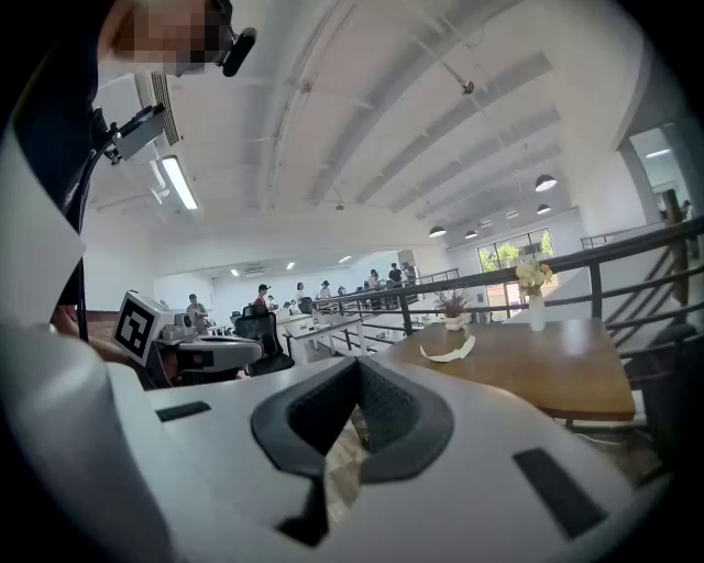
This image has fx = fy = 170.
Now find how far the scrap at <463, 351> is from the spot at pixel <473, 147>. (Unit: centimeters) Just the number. 478.5
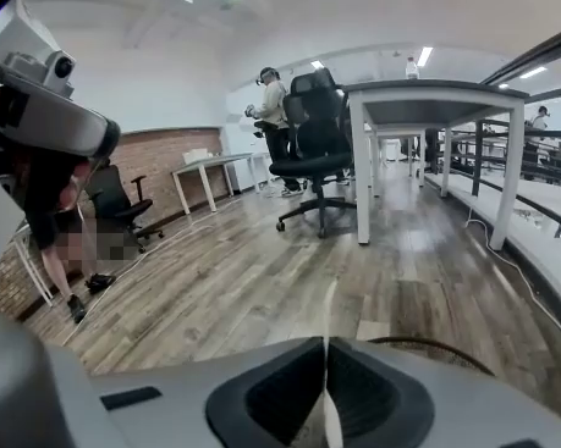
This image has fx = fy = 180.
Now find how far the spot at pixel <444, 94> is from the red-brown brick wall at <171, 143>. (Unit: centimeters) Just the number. 356.3
